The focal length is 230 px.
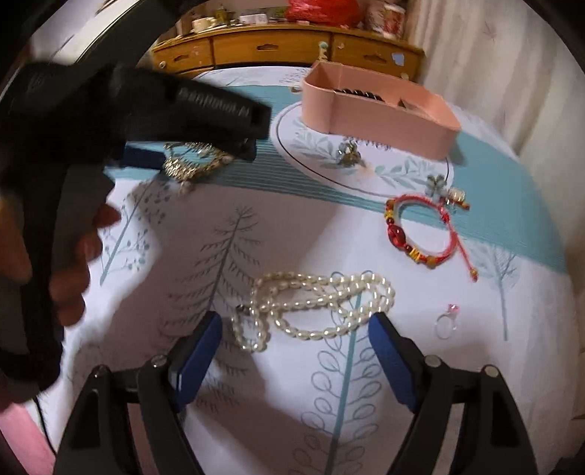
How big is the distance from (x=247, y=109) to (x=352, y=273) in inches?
4.20

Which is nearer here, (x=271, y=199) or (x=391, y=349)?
(x=391, y=349)

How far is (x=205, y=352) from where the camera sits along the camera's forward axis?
0.273 ft

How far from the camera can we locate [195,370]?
71mm

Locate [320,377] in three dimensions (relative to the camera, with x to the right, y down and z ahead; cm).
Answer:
(1.5, 7.3, 10.2)

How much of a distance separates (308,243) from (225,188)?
81mm

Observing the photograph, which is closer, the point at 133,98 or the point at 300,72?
the point at 133,98

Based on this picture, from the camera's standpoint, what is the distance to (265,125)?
0.099m

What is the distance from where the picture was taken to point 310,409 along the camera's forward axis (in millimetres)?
92

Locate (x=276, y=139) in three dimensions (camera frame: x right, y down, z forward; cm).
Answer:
(-1.5, -9.6, 20.8)

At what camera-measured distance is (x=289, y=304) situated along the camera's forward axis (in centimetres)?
12.4

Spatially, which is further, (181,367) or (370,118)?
(370,118)

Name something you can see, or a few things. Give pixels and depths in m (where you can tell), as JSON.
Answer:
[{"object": "white pearl necklace", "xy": [313, 303]}, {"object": "small flower brooch", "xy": [350, 154], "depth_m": 0.186}, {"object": "red bracelet", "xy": [417, 232]}, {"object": "clear ring", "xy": [445, 325]}]

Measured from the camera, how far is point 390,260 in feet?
0.456

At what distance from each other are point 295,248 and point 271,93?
255mm

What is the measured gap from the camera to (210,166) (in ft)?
0.594

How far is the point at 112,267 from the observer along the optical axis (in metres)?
0.135

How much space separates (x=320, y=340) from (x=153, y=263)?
0.397 ft
